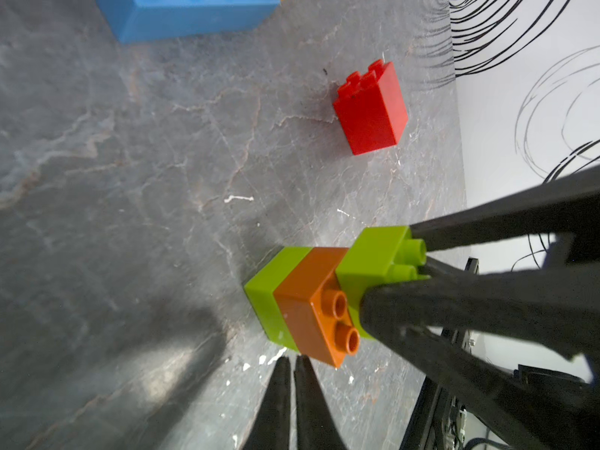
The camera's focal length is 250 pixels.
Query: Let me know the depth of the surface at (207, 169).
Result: Approx. 3.9 inches
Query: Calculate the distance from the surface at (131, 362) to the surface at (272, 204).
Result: Approx. 3.1 inches
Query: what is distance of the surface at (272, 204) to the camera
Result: Approx. 4.9 inches
